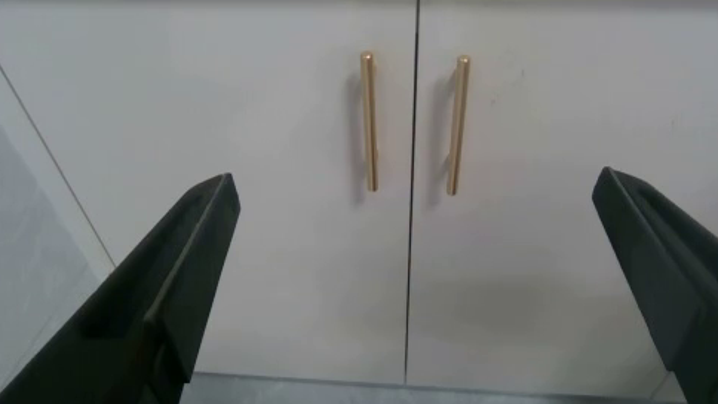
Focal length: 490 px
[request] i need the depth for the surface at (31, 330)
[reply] 551 millimetres
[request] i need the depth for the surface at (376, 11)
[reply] 377 millimetres
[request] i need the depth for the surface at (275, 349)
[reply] 734 millimetres
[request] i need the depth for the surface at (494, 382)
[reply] 764 millimetres
